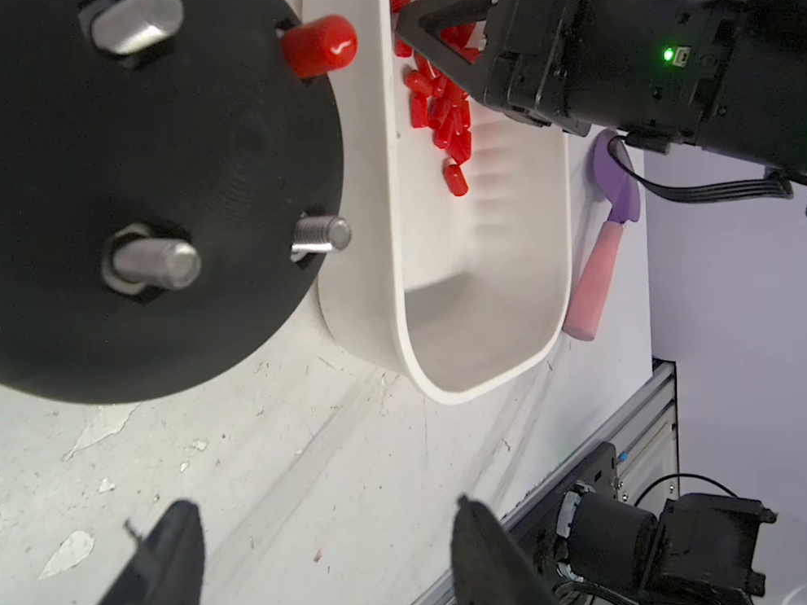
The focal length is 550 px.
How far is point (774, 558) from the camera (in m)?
0.333
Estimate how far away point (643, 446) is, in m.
0.608
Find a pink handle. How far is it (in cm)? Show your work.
Location: (585, 308)
Opposite edges: (576, 338), (612, 221)
Size in the image = √((612 − 576)² + (338 − 221)²) = 122 px
Physical size ≈ 10.5 cm
Distance from the camera = focal length × physical size / size in the image = 550 × 10.5 / 122 = 47.3 cm
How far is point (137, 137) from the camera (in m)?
0.101
